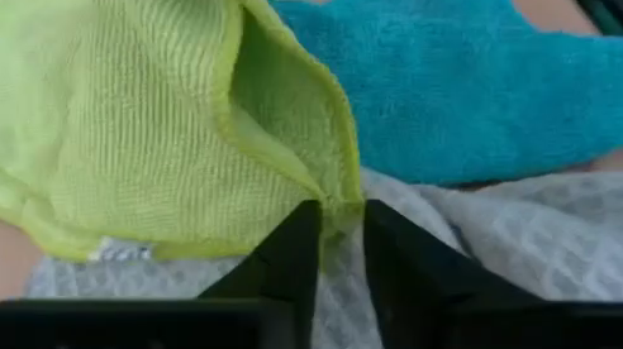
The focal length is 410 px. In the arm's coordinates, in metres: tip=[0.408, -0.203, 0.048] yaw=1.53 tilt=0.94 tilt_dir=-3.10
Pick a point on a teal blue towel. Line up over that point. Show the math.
Teal blue towel: at (491, 100)
Spot straight below the gripper: (340, 226)
Gap right in the image ≈ 0.063 m
Gap up in the image ≈ 0.062 m
Image right, in the arm's axes = (cos(yaw), sin(yaw)) = (cos(1.53), sin(1.53)) = (0.041, 0.999)
Image up, in the arm's axes = (-sin(yaw), cos(yaw)) = (-0.999, 0.041)
Move = gap right × image right + gap up × image up = 0.063 × (0.041, 0.999) + 0.062 × (-0.999, 0.041) = (-0.059, 0.065) m
Target = tip + move = (0.408, -0.203) + (-0.059, 0.065) = (0.349, -0.138) m
Length of the move = √((-0.059)² + 0.065²) = 0.088 m
Lined up already (within 0.02 m)? 0.088 ≥ 0.02, so no
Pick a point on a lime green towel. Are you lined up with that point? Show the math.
Lime green towel: at (119, 110)
Spot straight below the gripper: (340, 226)
Gap right in the image ≈ -0.062 m
Gap up in the image ≈ 0.032 m
Image right, in the arm's axes = (cos(yaw), sin(yaw)) = (cos(1.53), sin(1.53)) = (0.041, 0.999)
Image up, in the arm's axes = (-sin(yaw), cos(yaw)) = (-0.999, 0.041)
Move = gap right × image right + gap up × image up = -0.062 × (0.041, 0.999) + 0.032 × (-0.999, 0.041) = (-0.035, -0.061) m
Target = tip + move = (0.408, -0.203) + (-0.035, -0.061) = (0.373, -0.264) m
Length of the move = √((-0.035)² + (-0.061)²) = 0.070 m
Lined up (within 0.02 m)? 0.070 ≥ 0.02, so no
